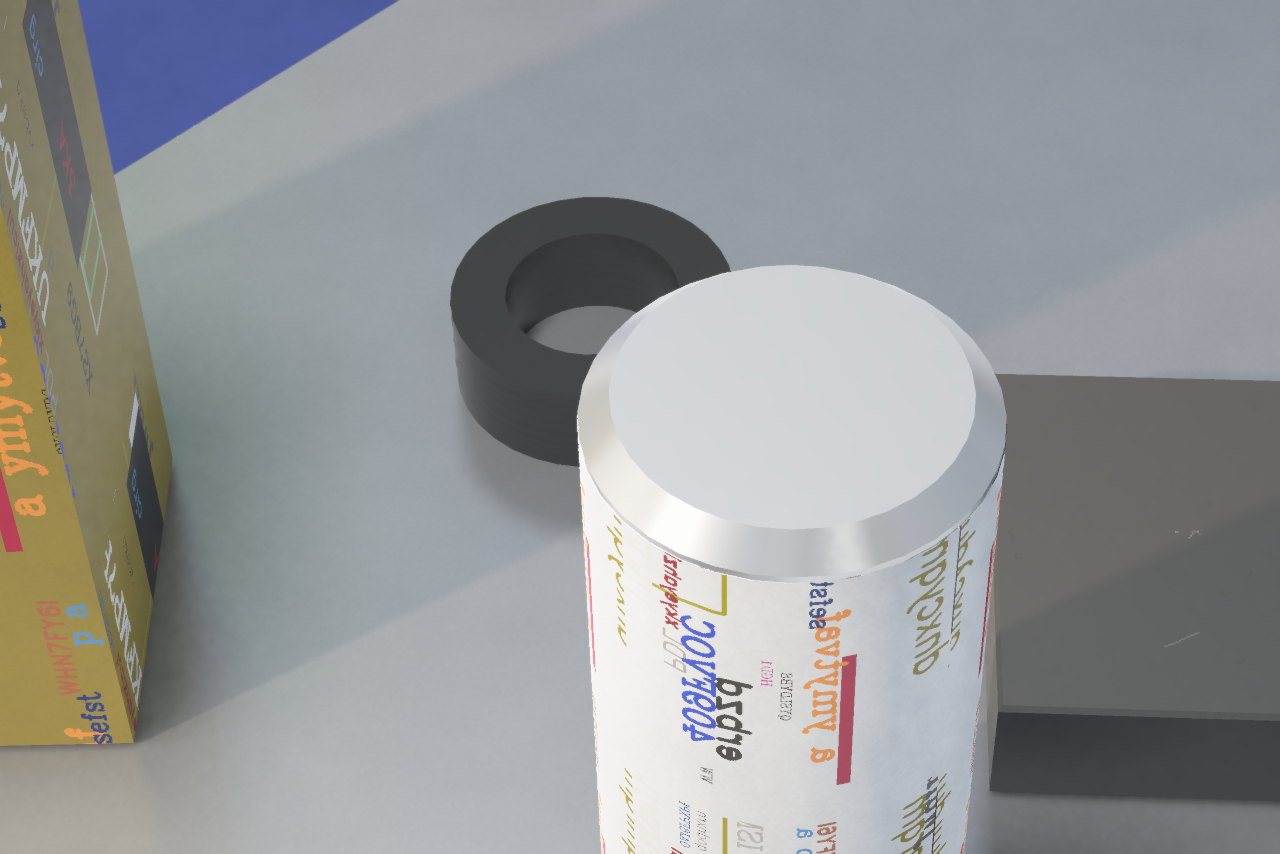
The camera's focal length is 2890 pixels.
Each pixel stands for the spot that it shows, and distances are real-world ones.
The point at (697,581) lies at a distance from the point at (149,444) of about nineteen centimetres.
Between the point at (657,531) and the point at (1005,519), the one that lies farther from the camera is the point at (1005,519).
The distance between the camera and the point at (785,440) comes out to thirty-five centimetres.
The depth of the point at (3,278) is forty-one centimetres.
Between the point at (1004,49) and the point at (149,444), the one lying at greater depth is the point at (1004,49).
